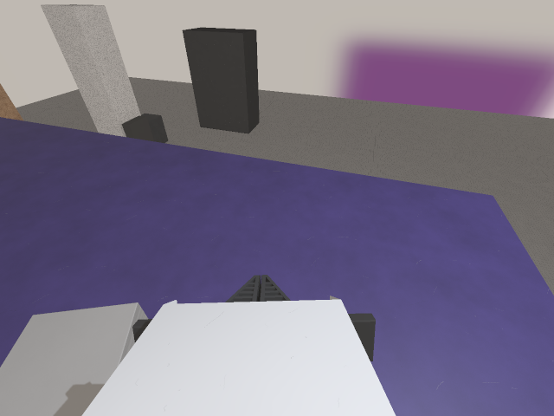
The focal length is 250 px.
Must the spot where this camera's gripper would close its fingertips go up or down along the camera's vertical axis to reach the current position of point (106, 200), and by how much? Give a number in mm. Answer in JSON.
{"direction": "up", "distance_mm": 64}

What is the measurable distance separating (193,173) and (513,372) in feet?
1.768

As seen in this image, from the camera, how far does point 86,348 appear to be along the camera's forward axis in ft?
0.651

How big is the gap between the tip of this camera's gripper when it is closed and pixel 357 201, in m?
0.330

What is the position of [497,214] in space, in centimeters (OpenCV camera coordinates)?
(37.7, 1.1, 43.1)

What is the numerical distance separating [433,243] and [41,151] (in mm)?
830

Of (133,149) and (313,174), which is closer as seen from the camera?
(313,174)

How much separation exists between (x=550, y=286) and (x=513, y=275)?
163.5 cm

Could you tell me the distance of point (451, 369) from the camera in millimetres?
248

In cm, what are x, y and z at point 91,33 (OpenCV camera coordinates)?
(-137.2, -128.9, 186.3)

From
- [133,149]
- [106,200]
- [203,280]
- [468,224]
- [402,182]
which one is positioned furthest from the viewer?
[133,149]

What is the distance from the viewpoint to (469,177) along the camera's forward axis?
2254 mm

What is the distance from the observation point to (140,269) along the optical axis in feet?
1.097

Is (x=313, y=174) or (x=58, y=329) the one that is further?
(x=313, y=174)

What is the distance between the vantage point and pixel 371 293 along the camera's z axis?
312mm

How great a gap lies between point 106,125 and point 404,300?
9.024 feet

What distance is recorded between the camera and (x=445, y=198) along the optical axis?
0.466 meters

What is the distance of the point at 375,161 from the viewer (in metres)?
2.451

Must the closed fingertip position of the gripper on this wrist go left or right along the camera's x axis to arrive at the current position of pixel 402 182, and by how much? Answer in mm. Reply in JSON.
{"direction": "right", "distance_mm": 262}

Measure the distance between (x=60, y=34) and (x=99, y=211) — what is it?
2338 mm

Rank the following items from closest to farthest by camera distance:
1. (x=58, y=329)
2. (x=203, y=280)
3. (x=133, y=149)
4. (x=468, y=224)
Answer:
(x=58, y=329) → (x=203, y=280) → (x=468, y=224) → (x=133, y=149)

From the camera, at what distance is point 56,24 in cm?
183.0

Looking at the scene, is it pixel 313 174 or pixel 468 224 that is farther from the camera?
pixel 313 174

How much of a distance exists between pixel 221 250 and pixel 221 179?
18.5 cm

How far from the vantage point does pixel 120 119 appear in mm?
2240

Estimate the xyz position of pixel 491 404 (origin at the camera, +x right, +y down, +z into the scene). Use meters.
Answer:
(0.193, 0.177, 0.227)

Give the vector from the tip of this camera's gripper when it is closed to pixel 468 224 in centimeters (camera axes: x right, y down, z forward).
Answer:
(32.2, -2.3, 24.0)
